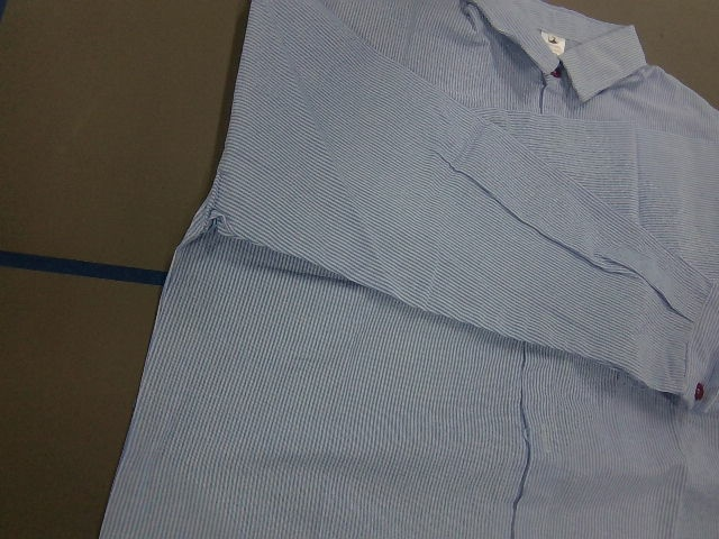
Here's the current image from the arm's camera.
Given point (64, 274) and point (399, 240), the farther one from the lens is point (399, 240).
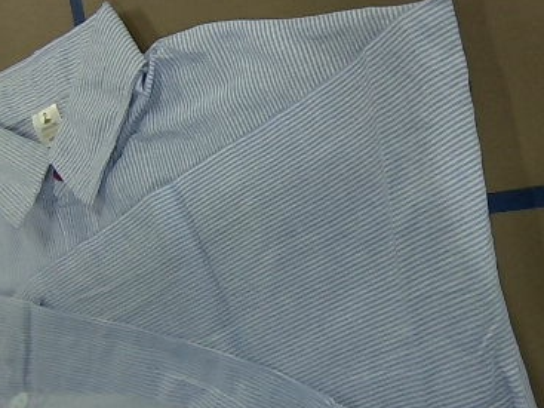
Given point (466, 275) and point (279, 333), the farther one from the lens is point (279, 333).
